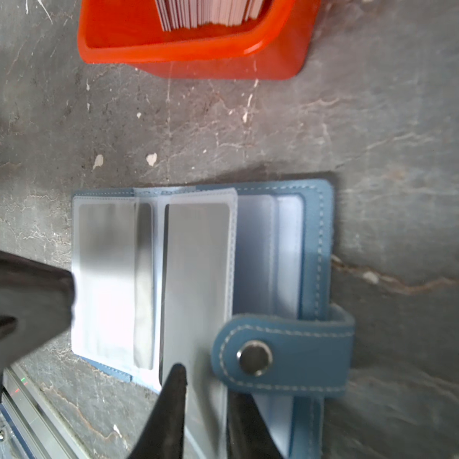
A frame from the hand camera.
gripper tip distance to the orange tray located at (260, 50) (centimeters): 10
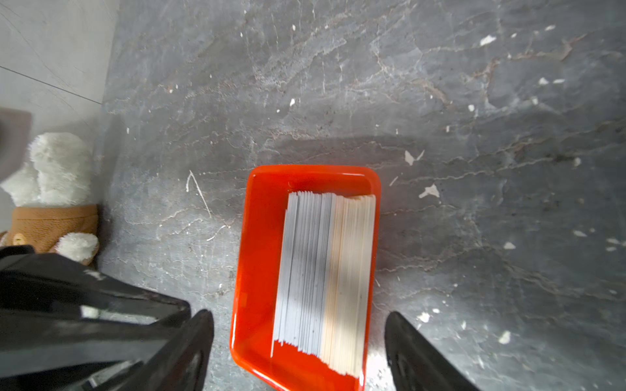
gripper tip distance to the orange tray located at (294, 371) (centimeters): 8
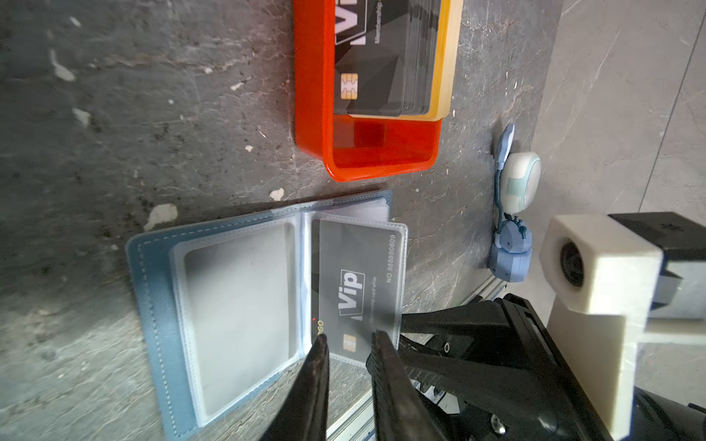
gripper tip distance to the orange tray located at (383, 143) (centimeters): 14
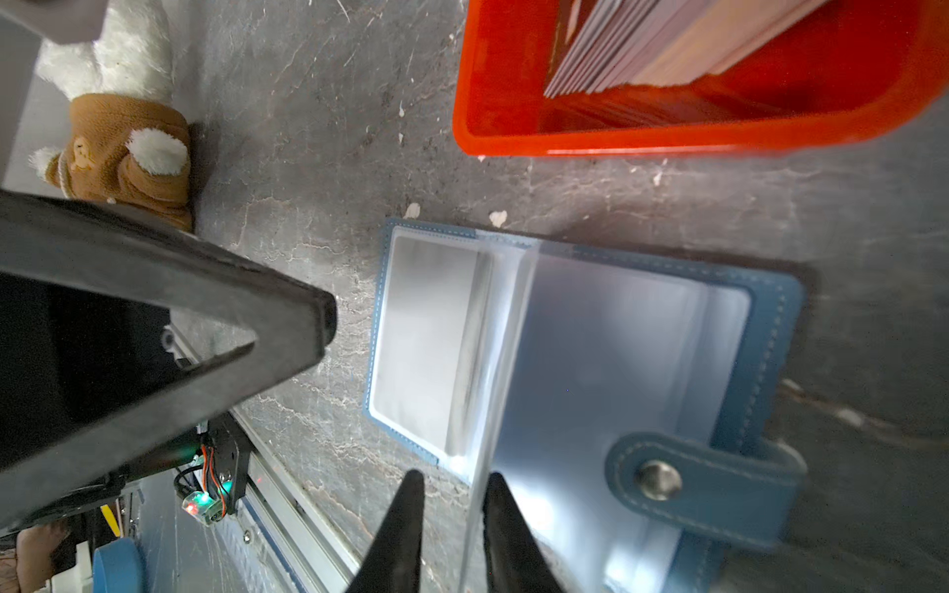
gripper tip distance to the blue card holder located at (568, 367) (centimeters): 5
